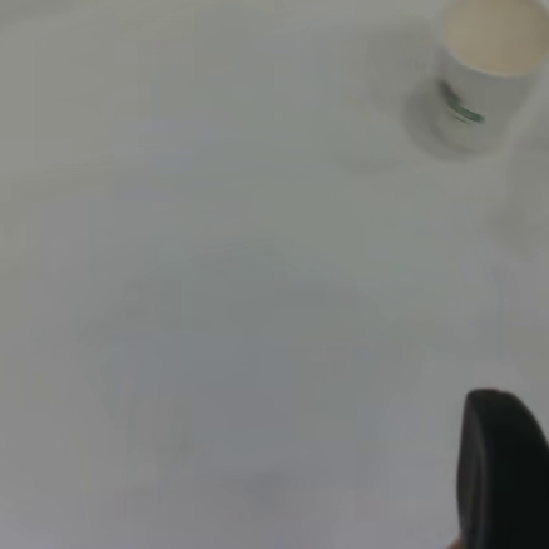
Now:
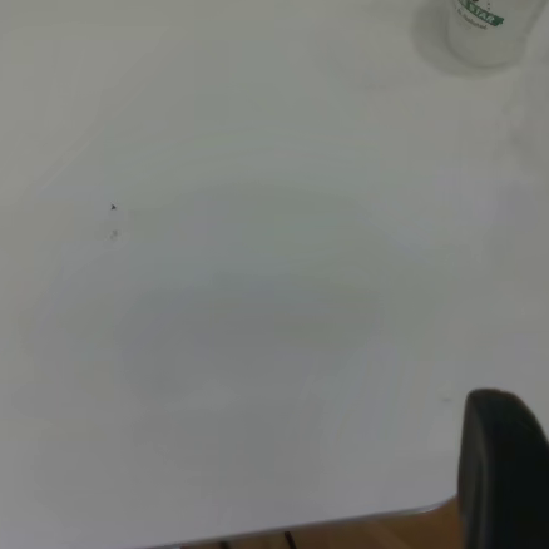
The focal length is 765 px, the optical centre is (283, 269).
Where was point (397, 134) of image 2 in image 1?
[392, 215]
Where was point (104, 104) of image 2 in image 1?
[129, 190]
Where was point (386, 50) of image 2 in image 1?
[381, 136]
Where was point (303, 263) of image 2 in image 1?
[310, 337]
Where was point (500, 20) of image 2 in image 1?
[481, 118]
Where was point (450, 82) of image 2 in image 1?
[439, 165]
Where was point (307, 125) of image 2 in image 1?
[311, 208]
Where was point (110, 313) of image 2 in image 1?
[140, 386]
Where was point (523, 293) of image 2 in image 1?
[505, 363]
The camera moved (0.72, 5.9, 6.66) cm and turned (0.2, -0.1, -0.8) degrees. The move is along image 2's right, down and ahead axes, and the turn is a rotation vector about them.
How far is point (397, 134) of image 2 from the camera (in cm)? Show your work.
Same point in image 1: (392, 215)
Lens distortion: small
Corrected for the turn = (392, 215) rotated by (-0.2, 0.1, 0.8) degrees = (394, 219)
Disparity in y = 219 - 134 = 85 px
Pixels from centre = 219 - 269 = -50 px
Depth = (focal length * move down - pixels from centre * move ahead) / disparity = (765 * 5.9 - (-50) * 6.66) / 85 = (4513.5 - (-333)) / 85 = 4846.5 / 85 = 57.0 cm
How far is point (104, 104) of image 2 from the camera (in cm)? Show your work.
Same point in image 1: (129, 190)
Lens distortion: small
Corrected for the turn = (129, 190) rotated by (-0.2, 0.1, 0.8) degrees = (132, 191)
Disparity in y = 191 - 104 = 87 px
Pixels from centre = 191 - 269 = -78 px
Depth = (focal length * move down - pixels from centre * move ahead) / disparity = (765 * 5.9 - (-78) * 6.66) / 87 = (4513.5 - (-519.48)) / 87 = 5032.98 / 87 = 57.9 cm
